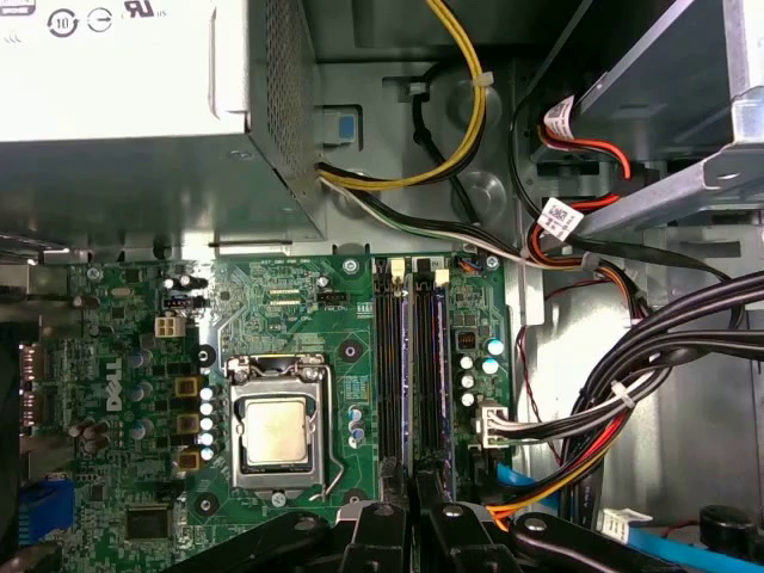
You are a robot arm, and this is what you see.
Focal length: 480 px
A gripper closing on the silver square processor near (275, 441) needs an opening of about 3 centimeters.
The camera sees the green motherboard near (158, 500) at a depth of 24 centimeters.
